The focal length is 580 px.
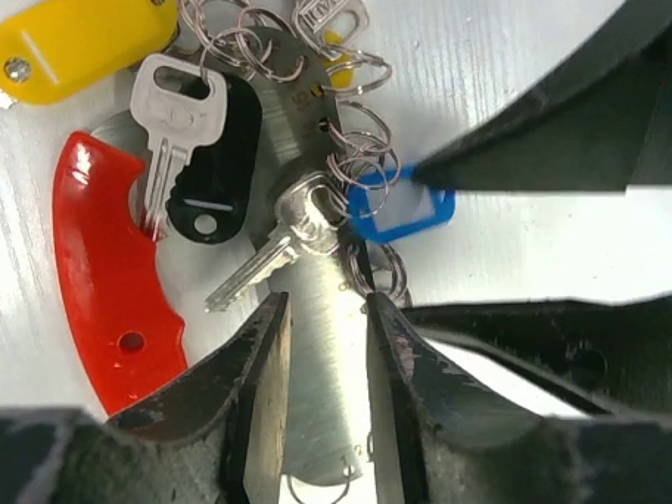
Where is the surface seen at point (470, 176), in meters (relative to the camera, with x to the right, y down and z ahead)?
(0.040, -0.023, 0.171)

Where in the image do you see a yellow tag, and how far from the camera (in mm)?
(83, 33), 138 mm

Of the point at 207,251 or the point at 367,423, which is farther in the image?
the point at 367,423

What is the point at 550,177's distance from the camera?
0.16 metres

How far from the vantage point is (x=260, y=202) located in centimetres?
16.6

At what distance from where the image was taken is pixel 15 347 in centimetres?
15.3

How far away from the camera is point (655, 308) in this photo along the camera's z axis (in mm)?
90

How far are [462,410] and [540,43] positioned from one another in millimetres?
170

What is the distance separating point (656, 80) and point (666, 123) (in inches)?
0.71

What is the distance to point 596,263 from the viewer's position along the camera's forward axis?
0.24 metres

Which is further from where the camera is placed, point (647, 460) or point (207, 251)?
point (207, 251)

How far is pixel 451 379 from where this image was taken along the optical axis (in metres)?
0.09

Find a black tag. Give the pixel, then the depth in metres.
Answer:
[208,165], 0.153 metres

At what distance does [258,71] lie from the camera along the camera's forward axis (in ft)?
0.50

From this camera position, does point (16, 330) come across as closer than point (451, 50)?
Yes

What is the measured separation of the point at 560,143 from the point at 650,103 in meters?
0.03

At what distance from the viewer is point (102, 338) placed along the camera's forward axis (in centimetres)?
15.5

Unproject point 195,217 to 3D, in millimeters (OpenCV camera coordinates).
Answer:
(-39, -10, 159)
